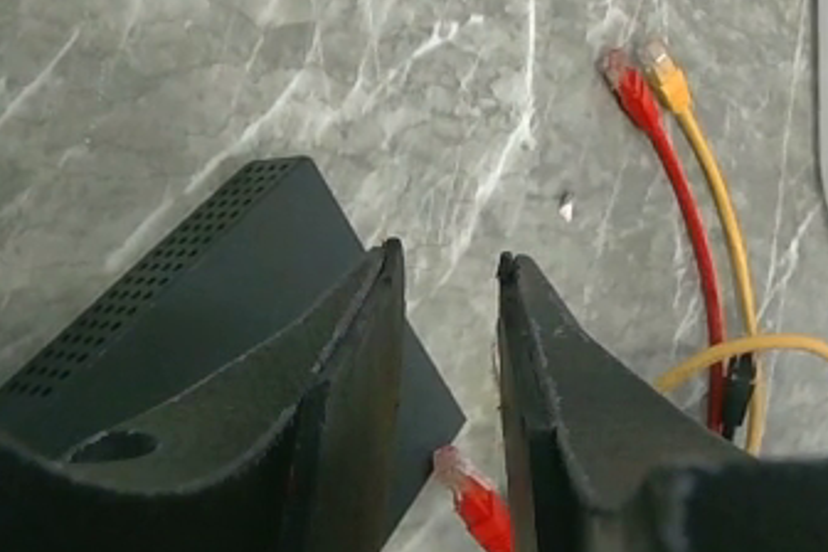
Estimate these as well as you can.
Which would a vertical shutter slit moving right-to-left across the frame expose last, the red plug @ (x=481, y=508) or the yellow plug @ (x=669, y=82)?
the red plug
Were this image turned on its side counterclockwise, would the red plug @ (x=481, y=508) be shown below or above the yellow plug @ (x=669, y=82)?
below
